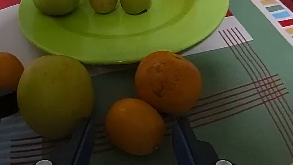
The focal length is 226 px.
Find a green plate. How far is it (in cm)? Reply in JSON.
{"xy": [201, 34], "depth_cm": 16.9}
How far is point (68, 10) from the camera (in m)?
0.206
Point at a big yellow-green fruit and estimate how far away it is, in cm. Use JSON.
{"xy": [55, 95], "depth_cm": 11.6}
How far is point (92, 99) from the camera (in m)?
0.132
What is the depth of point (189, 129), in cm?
10.2
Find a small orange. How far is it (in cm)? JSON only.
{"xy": [134, 126], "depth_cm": 11.7}
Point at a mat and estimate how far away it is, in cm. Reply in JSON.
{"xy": [258, 59], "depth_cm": 17.3}
